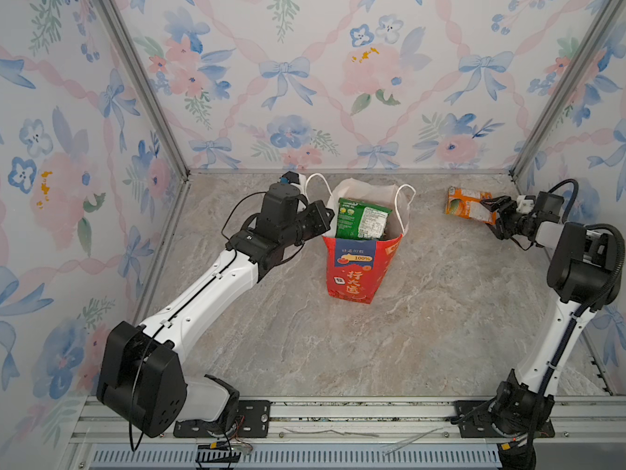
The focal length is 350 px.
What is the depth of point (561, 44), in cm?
92.4
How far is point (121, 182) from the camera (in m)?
0.913
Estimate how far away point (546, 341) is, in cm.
63.6
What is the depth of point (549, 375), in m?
0.633
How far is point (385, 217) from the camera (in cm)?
79.8
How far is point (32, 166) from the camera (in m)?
0.618
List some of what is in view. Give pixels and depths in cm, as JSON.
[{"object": "aluminium base rail", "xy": [307, 433], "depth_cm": 74.0}]
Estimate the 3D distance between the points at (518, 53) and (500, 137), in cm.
28.7
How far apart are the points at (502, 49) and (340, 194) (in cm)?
59.5
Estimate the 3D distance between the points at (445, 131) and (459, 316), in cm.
58.6
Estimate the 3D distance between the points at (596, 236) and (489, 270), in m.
0.373
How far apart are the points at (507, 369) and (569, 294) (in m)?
0.323
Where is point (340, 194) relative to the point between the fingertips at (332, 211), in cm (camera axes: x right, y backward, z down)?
2.0, -5.2, -4.2
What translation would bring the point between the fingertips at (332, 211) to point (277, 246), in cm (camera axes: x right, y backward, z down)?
-9.6, 20.8, 5.7
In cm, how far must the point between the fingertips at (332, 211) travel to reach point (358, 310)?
29.0
